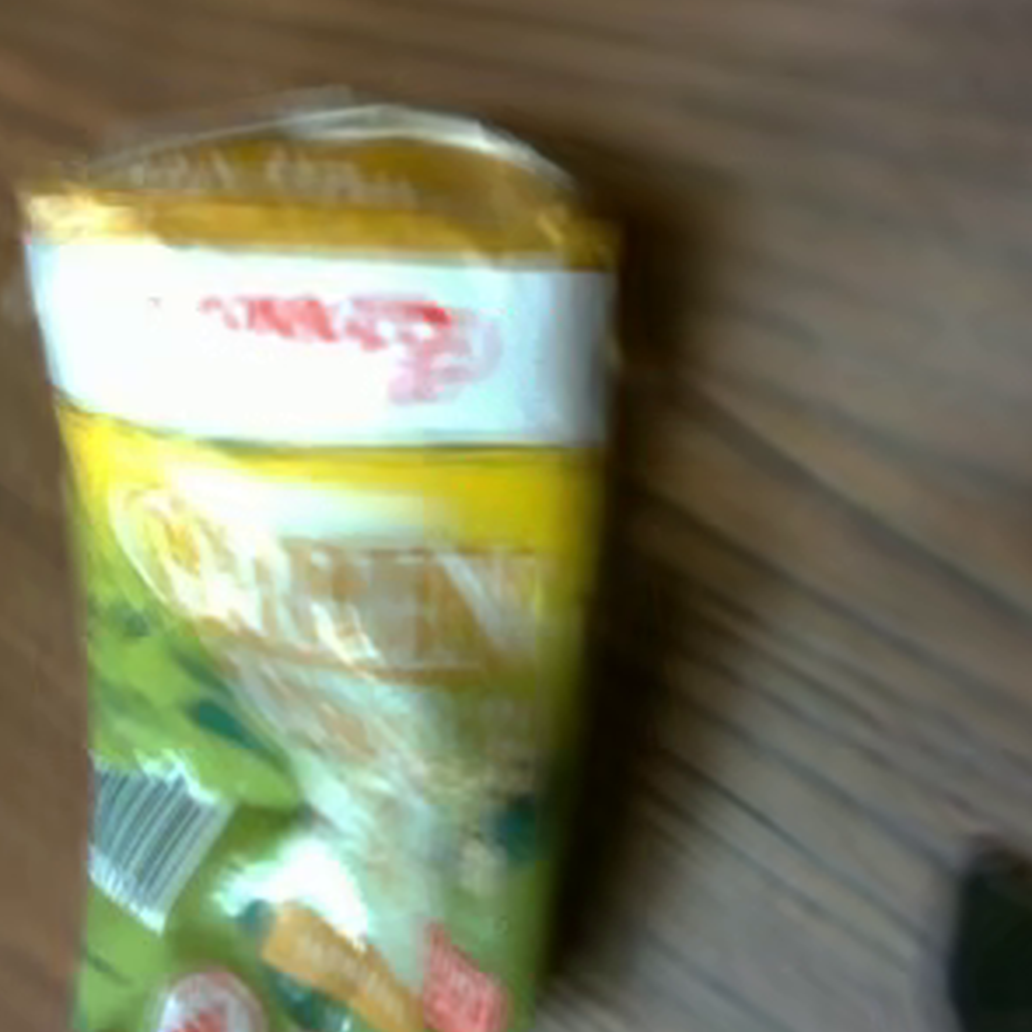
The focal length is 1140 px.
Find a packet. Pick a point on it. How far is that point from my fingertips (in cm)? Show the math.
Where the fingertips would meet: at (410, 894), depth ≈ 9.5 cm
Packet: at (320, 274), depth ≈ 10.4 cm
Forward = object depth - fingertip depth = 10.4 - 9.5 = 0.9 cm
Right of the fingertips ≈ -0.8 cm
Down from the fingertips ≈ -5.3 cm
Distance = sqrt(forward^2 + right^2 + down^2) = sqrt(0.9^2 + (-0.8)^2 + (-5.3)^2) = 5.4 cm
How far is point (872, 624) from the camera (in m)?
0.13
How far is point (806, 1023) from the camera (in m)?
0.14
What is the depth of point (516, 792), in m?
0.12
